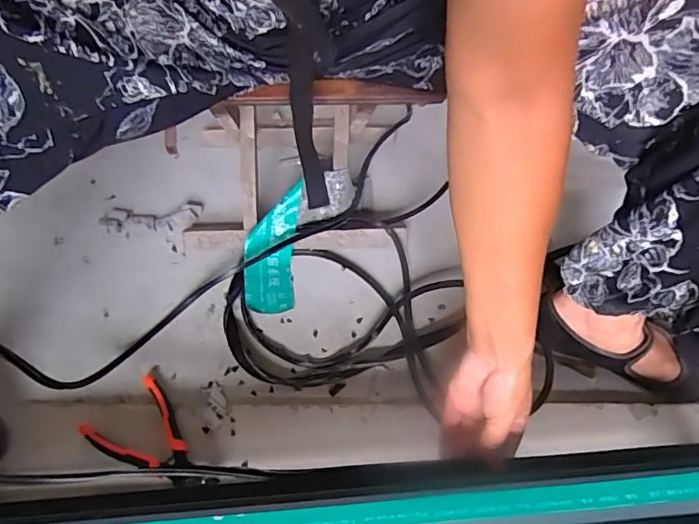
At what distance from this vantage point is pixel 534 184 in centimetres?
37.7

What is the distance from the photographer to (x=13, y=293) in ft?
2.249

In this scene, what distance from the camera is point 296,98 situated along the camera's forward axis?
1.524 ft

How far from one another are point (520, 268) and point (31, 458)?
1.873 feet

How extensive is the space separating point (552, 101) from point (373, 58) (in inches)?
7.14

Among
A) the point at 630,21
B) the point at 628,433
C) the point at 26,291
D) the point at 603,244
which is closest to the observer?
the point at 630,21

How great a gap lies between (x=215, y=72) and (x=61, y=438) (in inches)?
17.73

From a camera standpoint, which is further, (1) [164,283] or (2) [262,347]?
(1) [164,283]

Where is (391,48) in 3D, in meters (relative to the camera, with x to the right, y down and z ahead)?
(0.034, -0.181, 0.462)

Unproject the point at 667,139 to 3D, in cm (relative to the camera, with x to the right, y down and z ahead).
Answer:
(25.5, -9.7, 44.2)

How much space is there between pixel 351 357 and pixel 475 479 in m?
0.213

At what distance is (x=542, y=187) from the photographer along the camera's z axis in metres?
0.378

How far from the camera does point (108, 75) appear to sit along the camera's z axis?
0.386 meters

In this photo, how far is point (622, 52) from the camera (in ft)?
1.218

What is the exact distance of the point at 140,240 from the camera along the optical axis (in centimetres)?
74.7

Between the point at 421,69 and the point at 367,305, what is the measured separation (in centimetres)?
33.0

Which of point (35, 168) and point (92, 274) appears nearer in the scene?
point (35, 168)

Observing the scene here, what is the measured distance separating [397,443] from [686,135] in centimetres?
39.8

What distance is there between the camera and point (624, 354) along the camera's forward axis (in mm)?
598

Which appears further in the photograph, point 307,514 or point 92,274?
point 92,274

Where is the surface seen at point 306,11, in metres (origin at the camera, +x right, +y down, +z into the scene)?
(-0.032, -0.178, 0.386)

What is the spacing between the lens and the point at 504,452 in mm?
507

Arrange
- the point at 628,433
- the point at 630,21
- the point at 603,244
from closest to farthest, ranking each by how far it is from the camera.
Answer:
the point at 630,21, the point at 603,244, the point at 628,433
